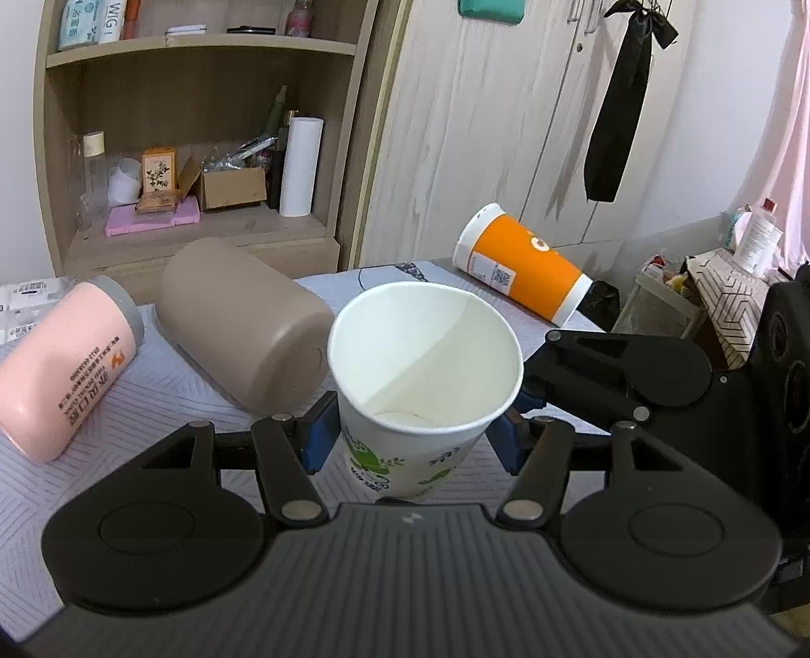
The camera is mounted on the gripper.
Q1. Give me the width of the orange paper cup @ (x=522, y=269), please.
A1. 6.9 cm.

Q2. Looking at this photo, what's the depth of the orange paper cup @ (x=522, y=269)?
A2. 35.6 cm.

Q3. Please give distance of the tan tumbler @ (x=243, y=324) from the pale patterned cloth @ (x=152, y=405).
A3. 8.8 cm.

